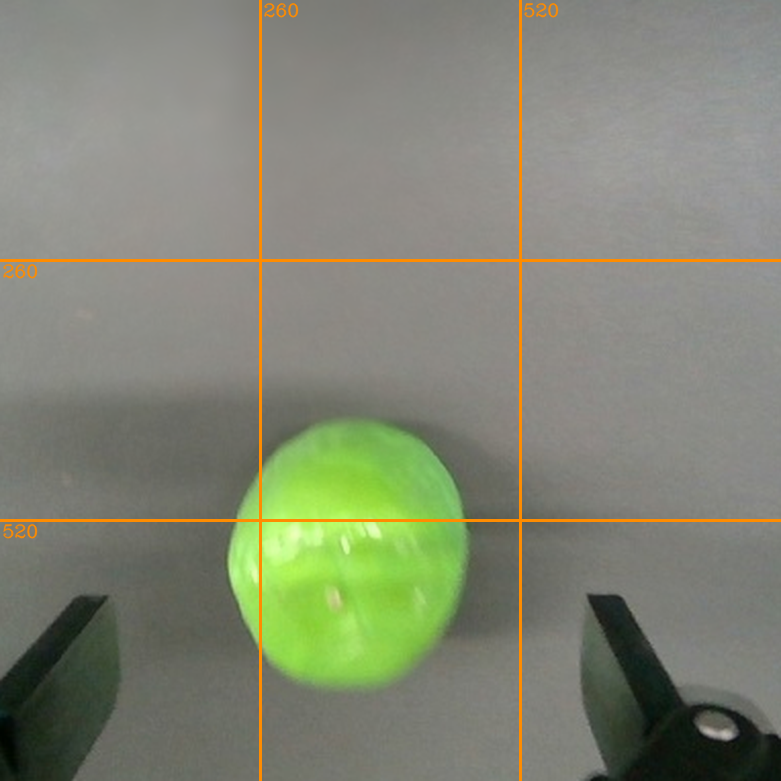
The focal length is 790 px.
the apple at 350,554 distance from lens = 200 millimetres
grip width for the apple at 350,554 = 65 millimetres
